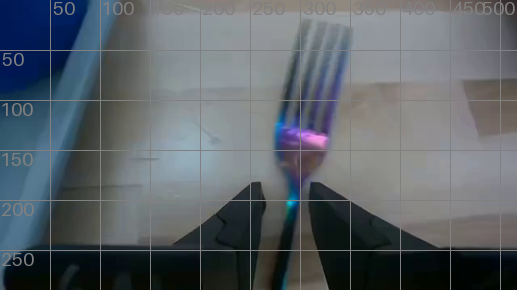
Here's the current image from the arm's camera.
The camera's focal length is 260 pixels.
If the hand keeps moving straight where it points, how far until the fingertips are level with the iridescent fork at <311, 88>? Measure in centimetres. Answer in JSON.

{"answer_cm": 2.9}

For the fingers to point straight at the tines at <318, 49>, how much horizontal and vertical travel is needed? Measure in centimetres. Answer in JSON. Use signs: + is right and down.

{"right_cm": 1.9, "down_cm": -5.6}

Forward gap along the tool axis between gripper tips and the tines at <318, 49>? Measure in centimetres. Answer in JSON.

{"answer_cm": 4.3}

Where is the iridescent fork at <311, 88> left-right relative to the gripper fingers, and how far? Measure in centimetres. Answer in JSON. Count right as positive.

{"right_cm": 1.4}

